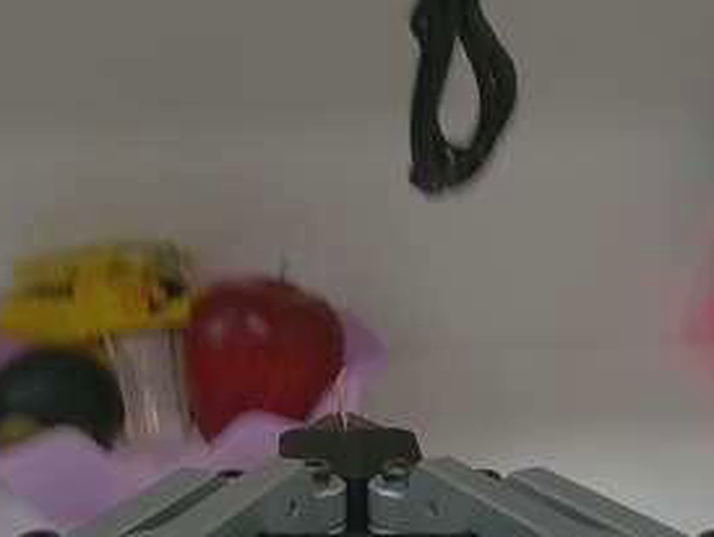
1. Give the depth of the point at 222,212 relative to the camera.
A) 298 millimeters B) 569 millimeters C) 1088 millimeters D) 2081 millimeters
B
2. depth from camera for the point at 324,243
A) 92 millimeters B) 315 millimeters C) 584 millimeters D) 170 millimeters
C
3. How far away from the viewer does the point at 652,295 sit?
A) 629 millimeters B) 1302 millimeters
A
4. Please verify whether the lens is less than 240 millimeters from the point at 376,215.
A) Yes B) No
B
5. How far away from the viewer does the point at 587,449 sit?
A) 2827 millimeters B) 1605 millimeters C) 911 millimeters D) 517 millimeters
D
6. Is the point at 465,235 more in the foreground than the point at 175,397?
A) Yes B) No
B
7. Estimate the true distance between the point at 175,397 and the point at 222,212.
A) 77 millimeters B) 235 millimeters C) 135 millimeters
C
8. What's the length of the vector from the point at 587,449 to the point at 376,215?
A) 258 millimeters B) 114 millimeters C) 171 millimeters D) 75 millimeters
C
